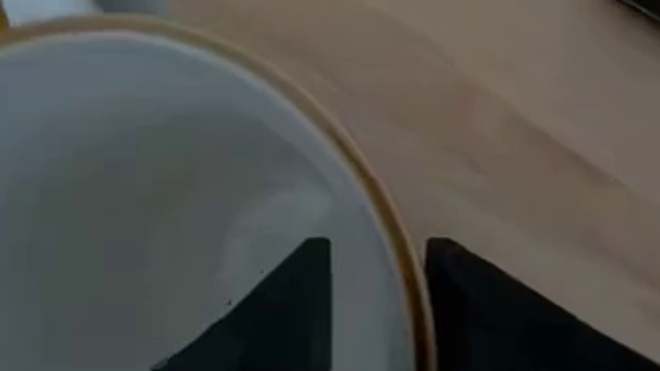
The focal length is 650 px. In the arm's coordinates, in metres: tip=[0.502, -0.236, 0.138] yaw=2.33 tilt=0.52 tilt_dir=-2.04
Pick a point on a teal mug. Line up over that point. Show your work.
Teal mug: at (90, 254)
Going straight down, the gripper lands at: (391, 273)
Gap right in the picture ~ -0.062 m
Gap up in the picture ~ 0.004 m
Picture right, in the arm's axes = (cos(yaw), sin(yaw)) = (cos(2.33), sin(2.33)) = (-0.688, 0.725)
Picture up, in the arm's axes = (-sin(yaw), cos(yaw)) = (-0.725, -0.688)
Move = gap right * picture right + gap up * picture up = -0.062 * (-0.688, 0.725) + 0.004 * (-0.725, -0.688) = (0.040, -0.048) m
New position = tip + move = (0.502, -0.236) + (0.040, -0.048) = (0.542, -0.284) m
Length of the move = sqrt(0.040**2 + (-0.048)**2) = 0.062 m
Already lined up (within 0.02 m)? 0.062 >= 0.02, so no
